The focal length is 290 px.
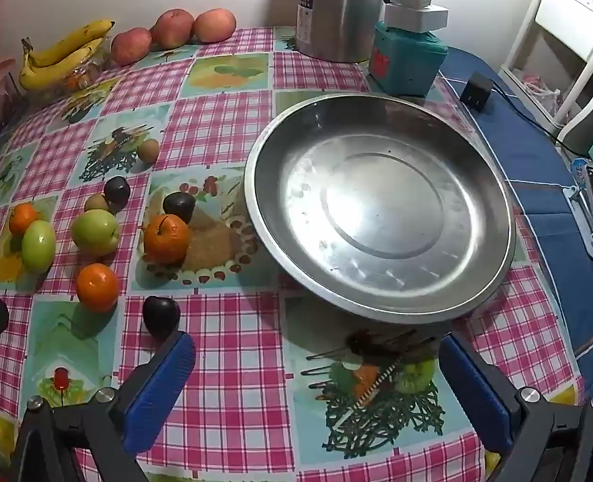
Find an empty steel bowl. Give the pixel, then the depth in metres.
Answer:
[383,205], 0.236 metres

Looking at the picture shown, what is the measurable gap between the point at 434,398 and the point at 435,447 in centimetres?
3.5

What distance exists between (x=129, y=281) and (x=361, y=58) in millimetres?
408

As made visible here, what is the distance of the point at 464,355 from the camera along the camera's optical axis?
0.077 m

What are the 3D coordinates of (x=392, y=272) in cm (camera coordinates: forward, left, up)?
(20.6, -7.1, -2.3)

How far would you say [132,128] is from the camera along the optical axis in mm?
283

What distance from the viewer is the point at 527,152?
0.959 feet

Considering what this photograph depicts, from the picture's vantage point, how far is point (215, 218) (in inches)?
8.88

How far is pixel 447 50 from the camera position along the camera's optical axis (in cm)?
25.8

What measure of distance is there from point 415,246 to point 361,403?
0.128m

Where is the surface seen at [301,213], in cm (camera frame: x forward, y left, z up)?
(22.7, -0.4, 2.2)

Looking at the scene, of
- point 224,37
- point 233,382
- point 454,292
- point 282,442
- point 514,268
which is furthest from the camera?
point 224,37

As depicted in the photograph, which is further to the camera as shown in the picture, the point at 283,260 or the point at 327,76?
the point at 327,76

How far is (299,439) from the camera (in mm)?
138

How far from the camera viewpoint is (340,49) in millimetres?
339

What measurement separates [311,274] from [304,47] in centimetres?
35.1

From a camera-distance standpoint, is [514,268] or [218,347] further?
[514,268]

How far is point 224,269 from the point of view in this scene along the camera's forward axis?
0.672 ft
